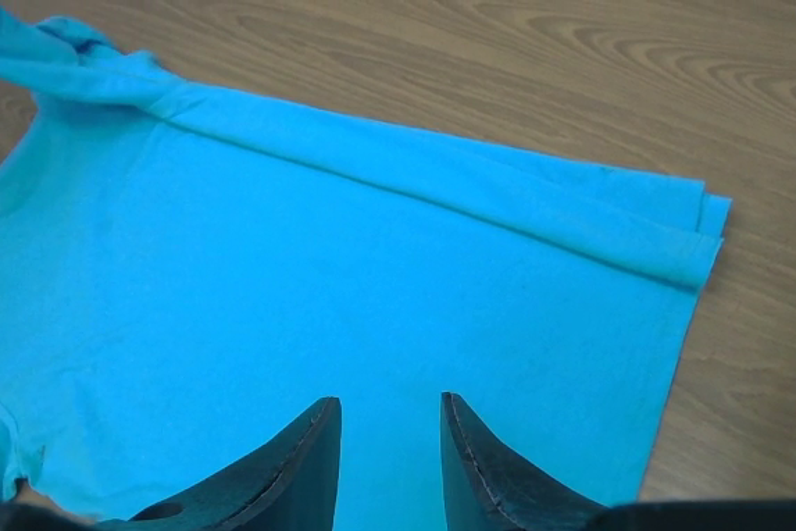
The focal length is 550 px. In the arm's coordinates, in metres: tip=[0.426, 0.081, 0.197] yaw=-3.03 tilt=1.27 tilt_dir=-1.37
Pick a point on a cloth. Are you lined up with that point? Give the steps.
Cloth: pixel (197, 260)
Spot straight below the gripper: (488, 482)
Offset right in the image ≈ -0.205 m
Offset up in the image ≈ 0.168 m
Image right, in the arm's axes = (cos(yaw), sin(yaw)) = (cos(-3.03), sin(-3.03)) = (-0.994, -0.111)
Image up, in the arm's axes = (-sin(yaw), cos(yaw)) = (0.111, -0.994)
Move = offset right × image right + offset up × image up = -0.205 × (-0.994, -0.111) + 0.168 × (0.111, -0.994) = (0.222, -0.144) m
Goal = tip + move = (0.426, 0.081) + (0.222, -0.144) = (0.648, -0.063) m
Distance to move = √(0.222² + (-0.144)²) = 0.265 m
Lined up (within 0.02 m)? 0.265 ≥ 0.02, so no
